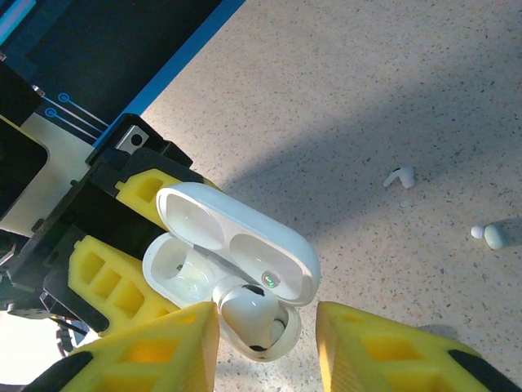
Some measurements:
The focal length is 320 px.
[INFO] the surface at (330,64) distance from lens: 429 mm
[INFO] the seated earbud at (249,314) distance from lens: 101 mm
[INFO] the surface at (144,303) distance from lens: 122 mm
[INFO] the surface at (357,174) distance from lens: 356 mm
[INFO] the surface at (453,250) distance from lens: 286 mm
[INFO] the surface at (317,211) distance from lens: 361 mm
